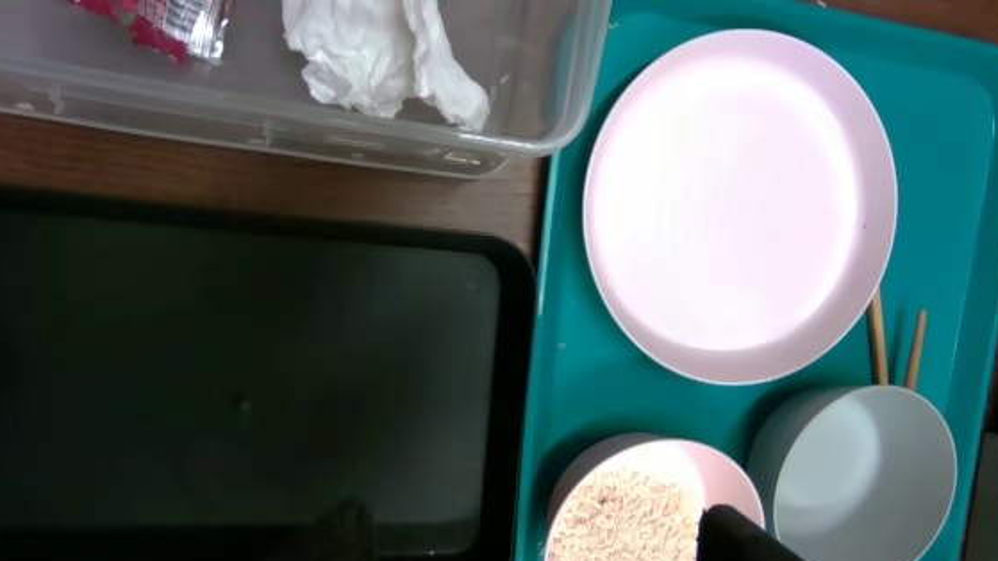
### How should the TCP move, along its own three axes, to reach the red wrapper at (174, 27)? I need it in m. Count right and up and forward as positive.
(-0.155, 0.078, 0.202)

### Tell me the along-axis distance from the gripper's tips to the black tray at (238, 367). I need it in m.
0.173

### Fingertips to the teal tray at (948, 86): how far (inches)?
15.8

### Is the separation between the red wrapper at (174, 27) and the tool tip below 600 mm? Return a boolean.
True

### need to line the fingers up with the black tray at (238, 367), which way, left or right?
left

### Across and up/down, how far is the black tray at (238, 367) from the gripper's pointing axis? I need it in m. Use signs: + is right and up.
(-0.147, -0.071)

